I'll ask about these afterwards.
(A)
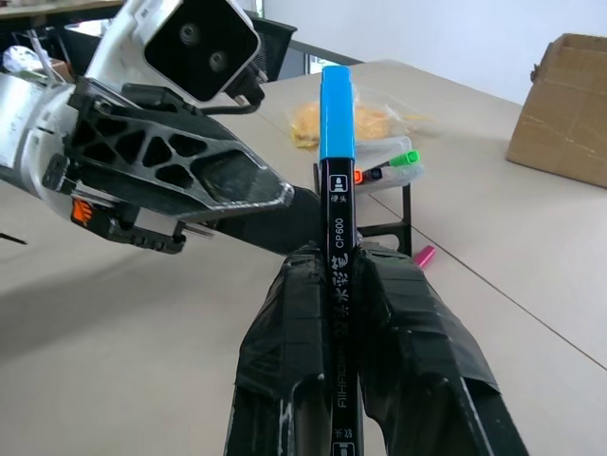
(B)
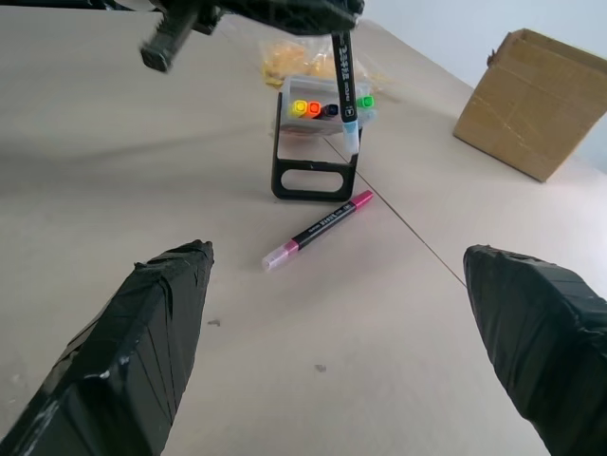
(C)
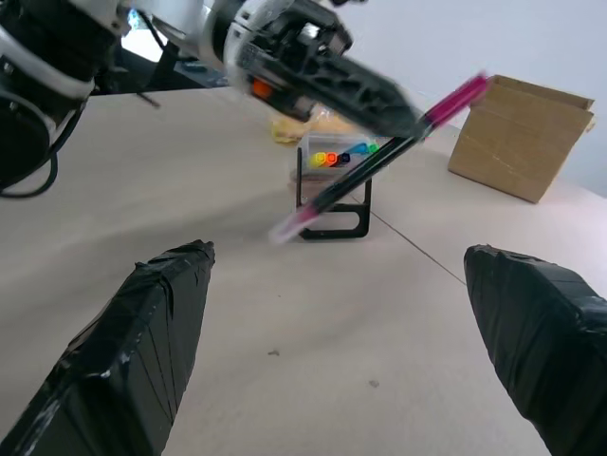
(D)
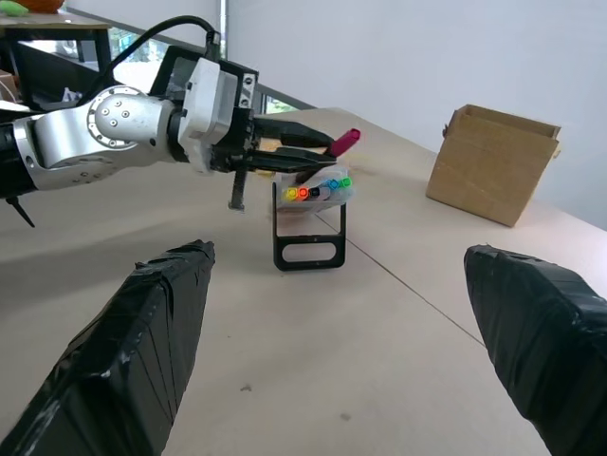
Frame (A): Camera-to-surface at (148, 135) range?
Depth: 10.8 cm.

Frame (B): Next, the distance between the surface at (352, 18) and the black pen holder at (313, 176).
Roughly 20.1 cm.

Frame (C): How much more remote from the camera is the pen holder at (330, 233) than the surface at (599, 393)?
Looks like 31.8 cm.

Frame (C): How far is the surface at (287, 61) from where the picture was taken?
That's 20.0 cm.

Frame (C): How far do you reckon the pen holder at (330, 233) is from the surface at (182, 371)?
Roughly 30.1 cm.

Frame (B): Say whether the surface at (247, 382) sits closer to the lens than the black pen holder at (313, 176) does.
yes

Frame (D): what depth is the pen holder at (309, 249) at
About 41.1 cm.

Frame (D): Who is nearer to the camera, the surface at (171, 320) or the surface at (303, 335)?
The surface at (171, 320).

